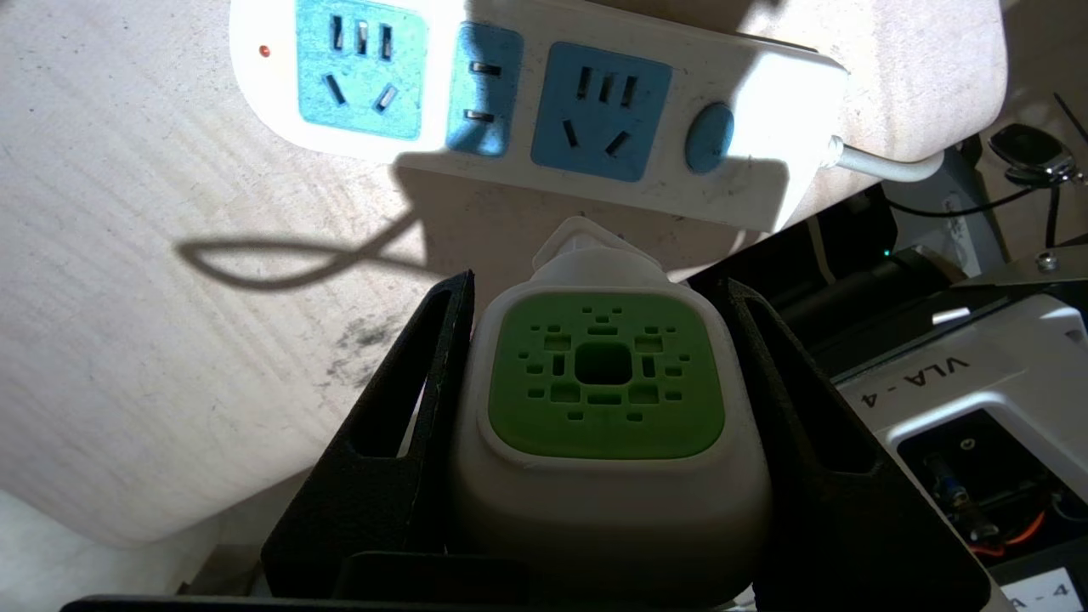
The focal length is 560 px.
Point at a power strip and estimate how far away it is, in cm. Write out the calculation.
Location: (580, 99)
Edge pixels: (231, 36), (827, 143)
Apparent size = √((827 - 231)² + (143 - 36)²) = 606 px
Physical size ≈ 17.8 cm
Depth = focal length × physical size / apparent size = 560 × 17.8 / 606 = 16.4 cm
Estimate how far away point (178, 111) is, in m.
0.19
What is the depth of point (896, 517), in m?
0.07
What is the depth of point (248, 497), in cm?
29.6
